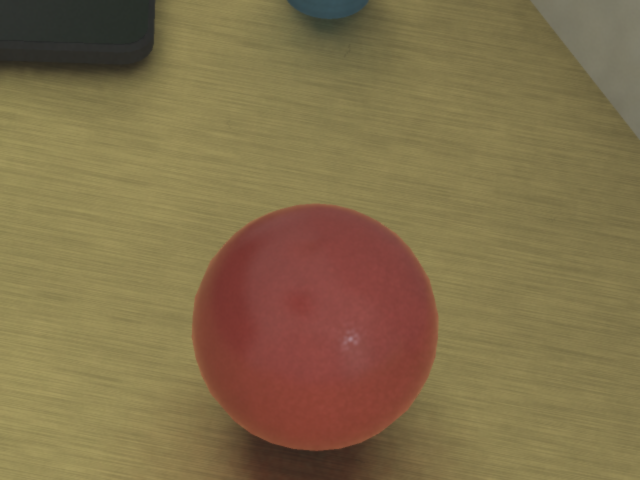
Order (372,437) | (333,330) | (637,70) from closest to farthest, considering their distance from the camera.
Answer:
(333,330)
(372,437)
(637,70)

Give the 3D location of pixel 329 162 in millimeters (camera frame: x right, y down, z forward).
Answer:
(3, -23, 865)

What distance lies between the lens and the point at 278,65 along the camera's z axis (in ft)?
2.929

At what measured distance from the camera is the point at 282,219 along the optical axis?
2.494 ft

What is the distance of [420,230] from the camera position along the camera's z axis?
84.8 centimetres

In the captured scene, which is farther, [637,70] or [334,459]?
[637,70]

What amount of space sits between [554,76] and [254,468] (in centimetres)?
18.6

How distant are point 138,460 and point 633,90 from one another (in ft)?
0.663

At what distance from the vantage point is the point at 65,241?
0.836 m

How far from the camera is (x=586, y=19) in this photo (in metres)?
0.889

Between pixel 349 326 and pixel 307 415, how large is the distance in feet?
0.089

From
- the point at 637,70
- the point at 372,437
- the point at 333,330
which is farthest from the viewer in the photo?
the point at 637,70

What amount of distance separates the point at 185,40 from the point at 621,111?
0.138 meters

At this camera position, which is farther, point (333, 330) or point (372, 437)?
point (372, 437)

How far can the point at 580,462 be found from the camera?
791mm

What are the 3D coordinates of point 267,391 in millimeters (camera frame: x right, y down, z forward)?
(-14, 40, 748)

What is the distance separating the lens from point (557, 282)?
837mm

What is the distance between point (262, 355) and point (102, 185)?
0.127 meters

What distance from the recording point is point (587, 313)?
2.720 feet

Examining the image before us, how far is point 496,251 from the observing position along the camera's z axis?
844 mm

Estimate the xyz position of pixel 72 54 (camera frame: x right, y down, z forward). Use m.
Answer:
(-0.076, -0.057, 0.883)
